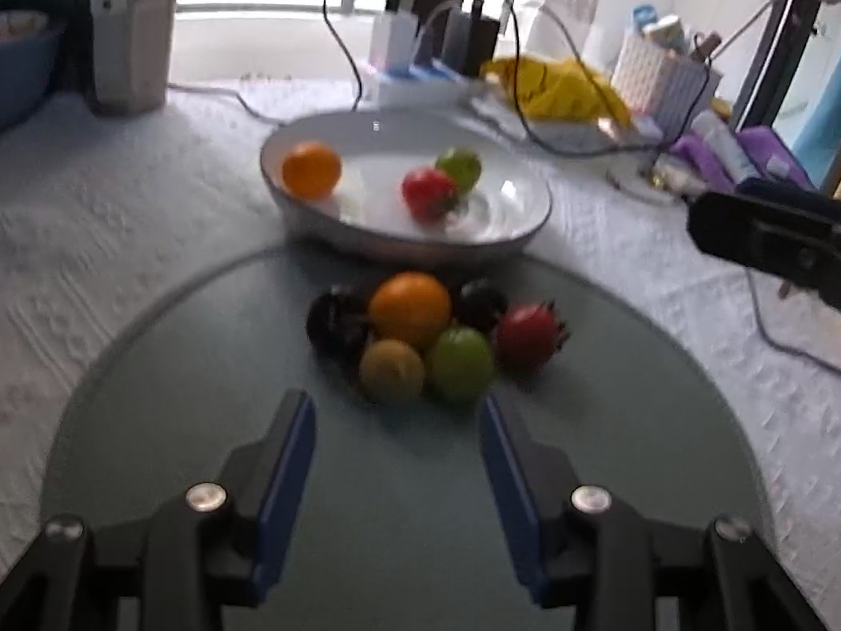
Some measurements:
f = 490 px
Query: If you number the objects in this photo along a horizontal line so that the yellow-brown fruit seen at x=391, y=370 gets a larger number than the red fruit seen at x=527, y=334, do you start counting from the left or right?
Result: right
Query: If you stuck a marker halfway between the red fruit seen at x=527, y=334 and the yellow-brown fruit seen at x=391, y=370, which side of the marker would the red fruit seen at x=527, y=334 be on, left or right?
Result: right
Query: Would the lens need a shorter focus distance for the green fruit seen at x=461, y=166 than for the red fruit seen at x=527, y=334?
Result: no
